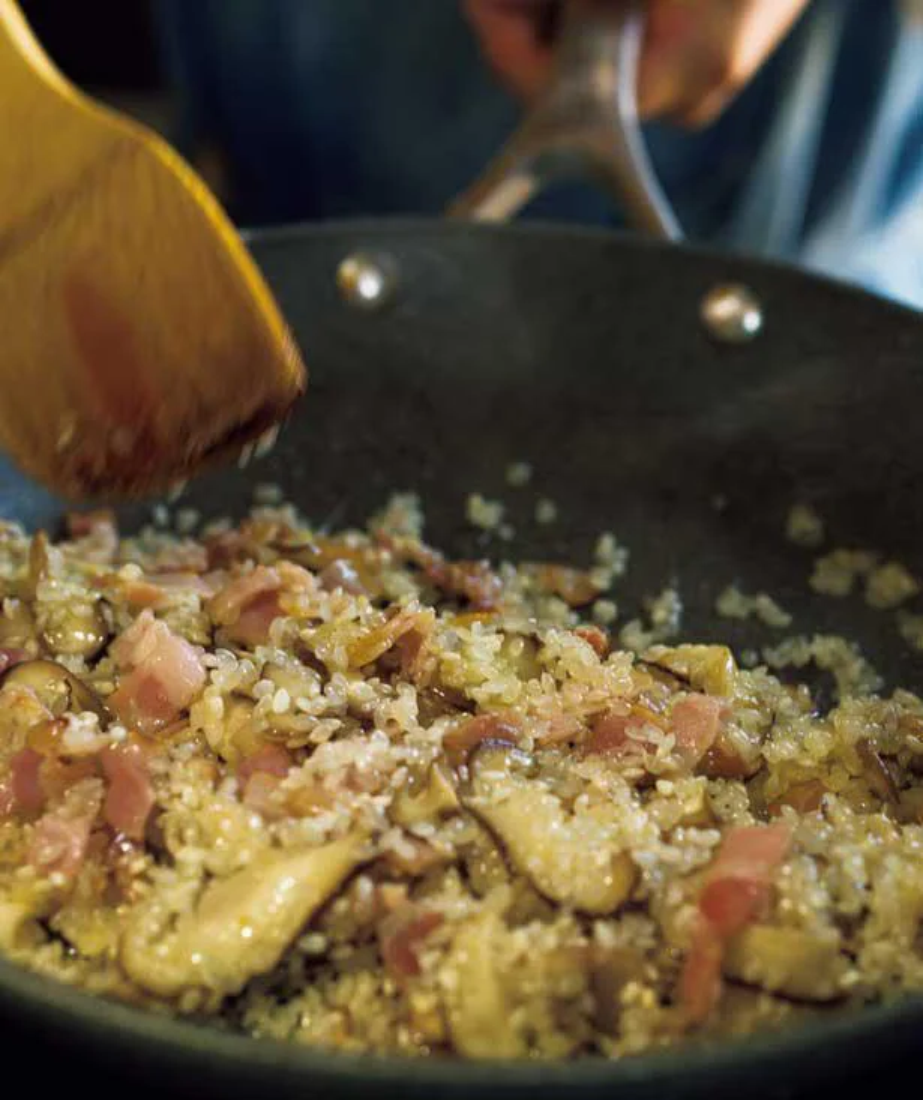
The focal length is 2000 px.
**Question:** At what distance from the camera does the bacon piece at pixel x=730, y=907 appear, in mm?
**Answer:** 337 mm

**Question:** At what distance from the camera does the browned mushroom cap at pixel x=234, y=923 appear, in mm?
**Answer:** 337 mm

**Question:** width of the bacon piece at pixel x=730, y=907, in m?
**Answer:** 0.011 m

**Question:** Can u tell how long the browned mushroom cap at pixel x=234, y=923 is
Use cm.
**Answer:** 4.5 cm

